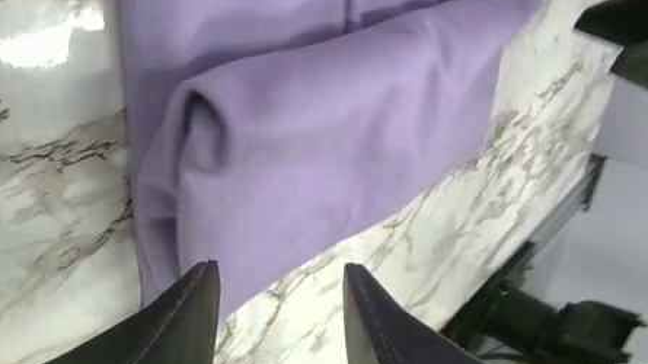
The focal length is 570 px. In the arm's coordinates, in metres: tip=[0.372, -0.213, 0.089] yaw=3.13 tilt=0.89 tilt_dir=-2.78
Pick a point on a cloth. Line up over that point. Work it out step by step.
Cloth: pixel (309, 47)
Going straight down, the gripper lands at: (161, 203)
Offset right in the image ≈ 0.066 m
Offset up in the image ≈ 0.034 m
Image right, in the arm's axes = (cos(yaw), sin(yaw)) = (cos(3.13), sin(3.13)) = (-1.000, 0.012)
Image up, in the arm's axes = (-sin(yaw), cos(yaw)) = (-0.012, -1.000)
Move = offset right * image right + offset up * image up = 0.066 * (-1.000, 0.012) + 0.034 * (-0.012, -1.000) = (-0.066, -0.033) m
Target = tip + move = (0.372, -0.213) + (-0.066, -0.033) = (0.306, -0.246) m
Distance to move = sqrt((-0.066)^2 + (-0.033)^2) = 0.074 m
Lined up already (within 0.02 m)? 0.074 >= 0.02, so no
